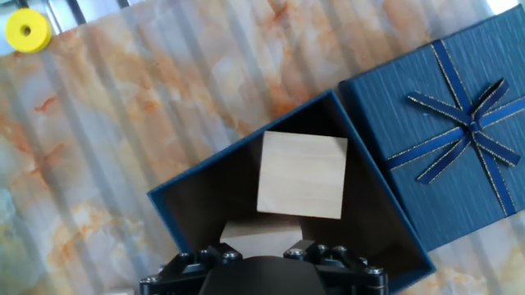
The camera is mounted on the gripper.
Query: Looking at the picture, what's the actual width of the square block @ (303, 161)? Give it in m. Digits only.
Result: 0.060
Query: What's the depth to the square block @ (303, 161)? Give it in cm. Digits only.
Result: 26.3
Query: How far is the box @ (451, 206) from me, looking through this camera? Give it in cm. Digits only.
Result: 29.4
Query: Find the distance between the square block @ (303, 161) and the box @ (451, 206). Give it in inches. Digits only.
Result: 5.1
